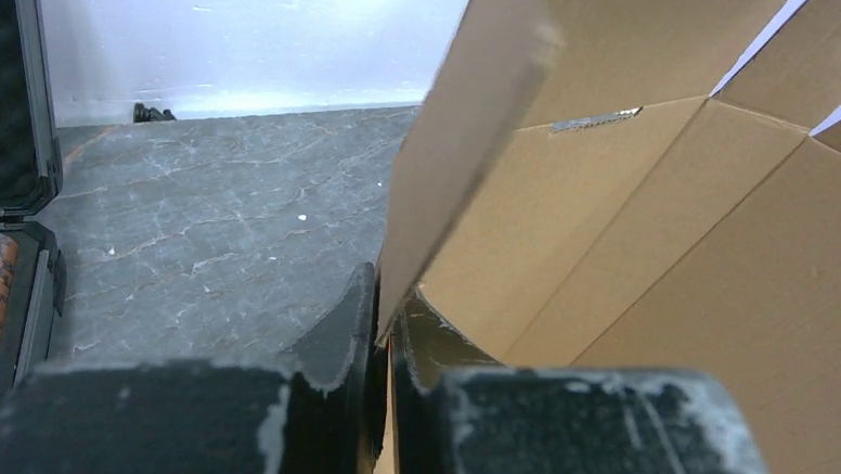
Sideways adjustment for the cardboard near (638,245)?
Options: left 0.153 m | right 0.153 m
right 0.153 m

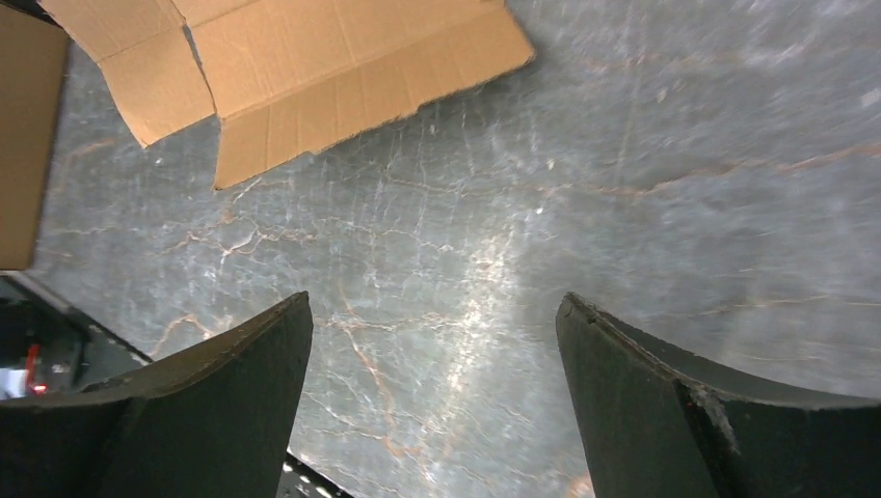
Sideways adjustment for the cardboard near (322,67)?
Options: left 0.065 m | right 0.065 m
left 0.065 m

